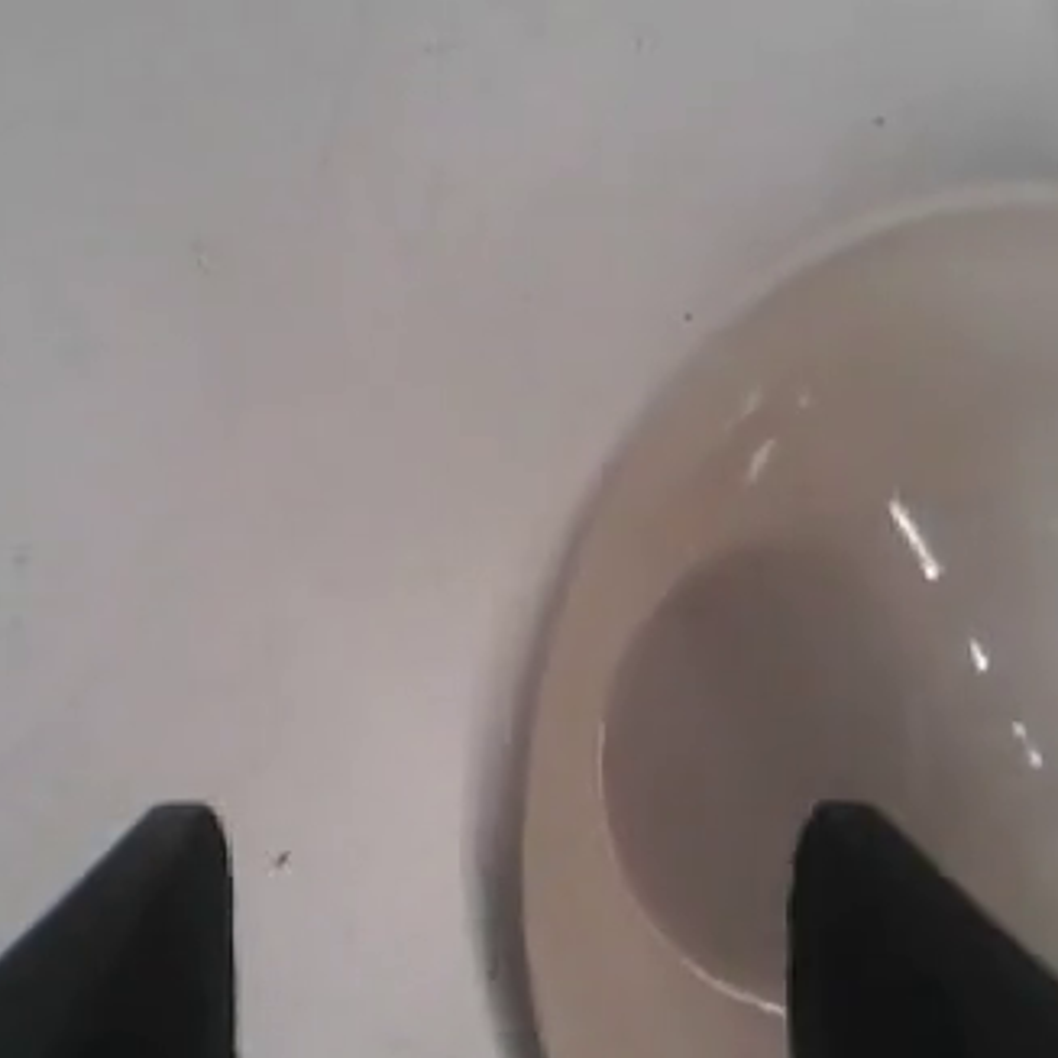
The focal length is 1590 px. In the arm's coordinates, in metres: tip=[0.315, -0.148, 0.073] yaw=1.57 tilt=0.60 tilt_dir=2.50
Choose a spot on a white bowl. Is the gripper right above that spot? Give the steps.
White bowl: at (1040, 541)
Going straight down, the gripper lands at: (295, 839)
Offset right in the picture ≈ 0.096 m
Offset up in the picture ≈ 0.035 m
Picture right, in the arm's axes = (cos(yaw), sin(yaw)) = (cos(1.57), sin(1.57)) = (0.001, 1.000)
Picture up, in the arm's axes = (-sin(yaw), cos(yaw)) = (-1.000, 0.001)
Move = offset right × picture right + offset up × picture up = 0.096 × (0.001, 1.000) + 0.035 × (-1.000, 0.001) = (-0.035, 0.096) m
New position = tip + move = (0.315, -0.148) + (-0.035, 0.096) = (0.280, -0.052) m
Distance to move = √((-0.035)² + 0.096²) = 0.102 m
Lined up (within 0.02 m)? 0.102 ≥ 0.02, so no
